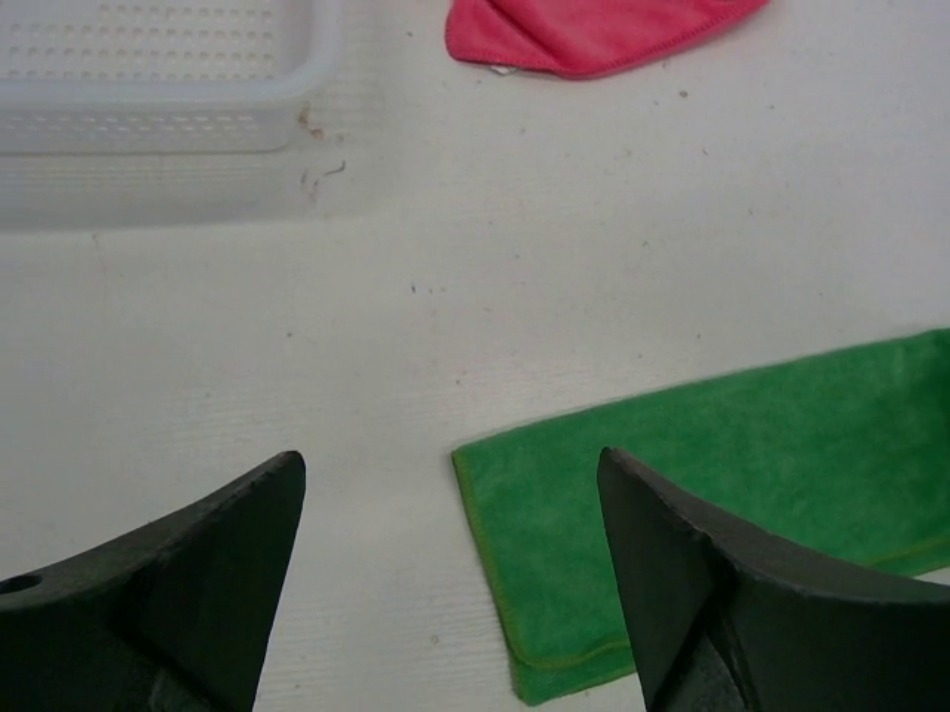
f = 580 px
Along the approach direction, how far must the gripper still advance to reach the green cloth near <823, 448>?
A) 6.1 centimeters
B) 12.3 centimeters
B)
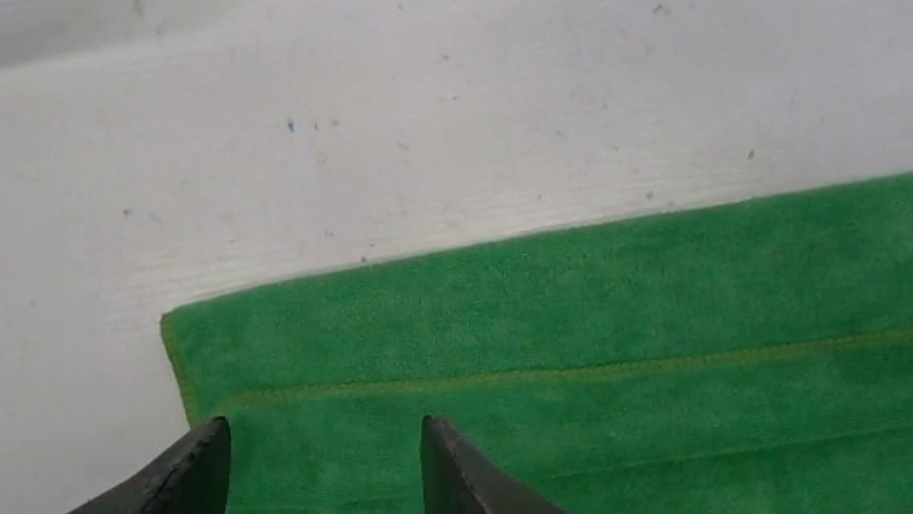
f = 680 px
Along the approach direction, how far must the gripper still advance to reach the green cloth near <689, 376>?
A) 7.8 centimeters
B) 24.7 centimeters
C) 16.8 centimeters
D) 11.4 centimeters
A)
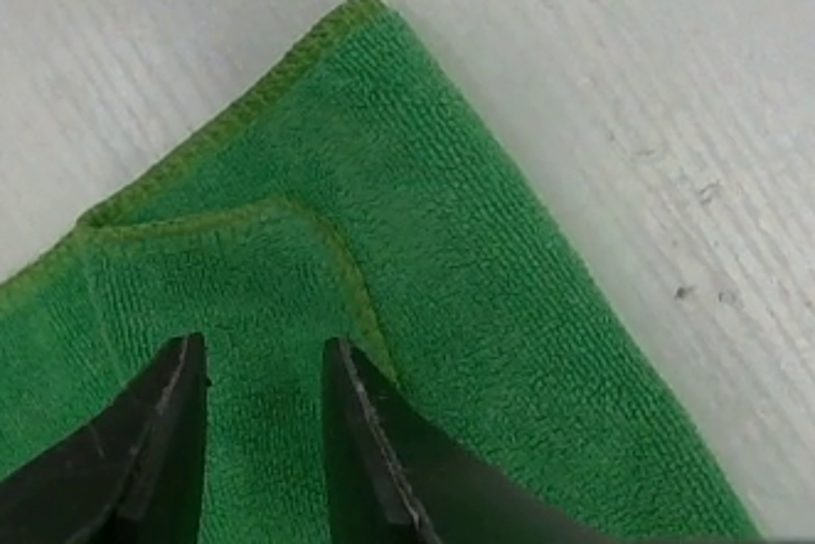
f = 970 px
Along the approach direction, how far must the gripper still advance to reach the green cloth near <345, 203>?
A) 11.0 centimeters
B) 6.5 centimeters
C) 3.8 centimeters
C)
